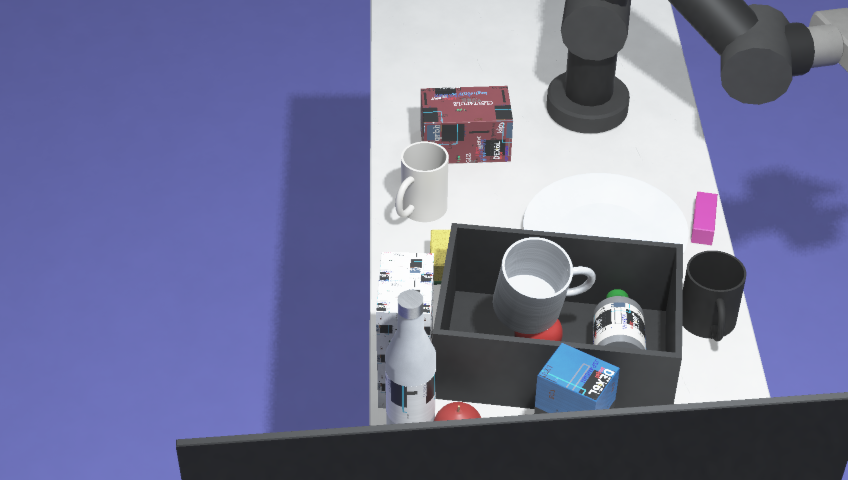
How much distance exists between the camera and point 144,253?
3107mm

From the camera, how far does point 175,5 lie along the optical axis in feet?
12.347

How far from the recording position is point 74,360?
288.9 centimetres

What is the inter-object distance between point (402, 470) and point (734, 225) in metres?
2.032

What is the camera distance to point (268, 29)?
3690mm

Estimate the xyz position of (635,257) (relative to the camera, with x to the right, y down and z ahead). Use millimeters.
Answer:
(275, 23, 1942)

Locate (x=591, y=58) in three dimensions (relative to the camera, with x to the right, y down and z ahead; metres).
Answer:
(0.245, -0.266, 2.192)

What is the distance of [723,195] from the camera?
3247 millimetres

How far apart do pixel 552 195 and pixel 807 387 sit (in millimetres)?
948

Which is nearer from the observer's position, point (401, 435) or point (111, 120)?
point (401, 435)

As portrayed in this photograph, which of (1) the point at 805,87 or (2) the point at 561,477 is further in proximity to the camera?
(1) the point at 805,87

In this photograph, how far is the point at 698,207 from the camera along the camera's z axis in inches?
83.26

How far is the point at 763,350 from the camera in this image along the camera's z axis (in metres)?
2.916

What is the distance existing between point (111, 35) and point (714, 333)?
2.164 metres

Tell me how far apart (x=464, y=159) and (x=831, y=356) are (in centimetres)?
106.0

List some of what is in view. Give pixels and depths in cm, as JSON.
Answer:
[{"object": "box", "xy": [468, 122], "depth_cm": 217.3}, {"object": "mug", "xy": [711, 305], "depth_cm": 192.8}]

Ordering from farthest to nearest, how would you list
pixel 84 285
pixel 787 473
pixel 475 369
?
pixel 84 285
pixel 475 369
pixel 787 473

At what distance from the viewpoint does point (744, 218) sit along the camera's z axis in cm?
319.4
